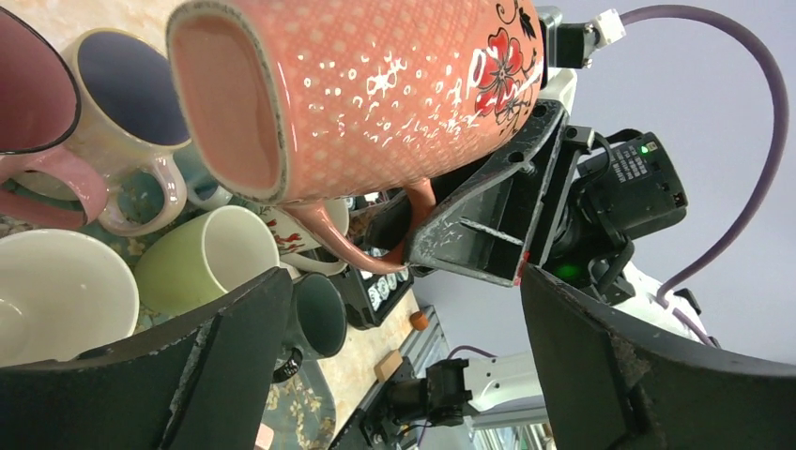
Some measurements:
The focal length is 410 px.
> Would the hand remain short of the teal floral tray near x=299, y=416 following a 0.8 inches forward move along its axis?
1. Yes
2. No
1
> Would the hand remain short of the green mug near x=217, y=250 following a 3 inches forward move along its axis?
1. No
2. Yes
2
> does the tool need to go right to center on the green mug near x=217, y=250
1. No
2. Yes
1
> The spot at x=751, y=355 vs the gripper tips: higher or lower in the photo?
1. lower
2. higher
1
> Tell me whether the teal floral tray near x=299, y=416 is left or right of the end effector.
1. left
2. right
1
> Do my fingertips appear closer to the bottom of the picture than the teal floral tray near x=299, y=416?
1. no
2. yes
1
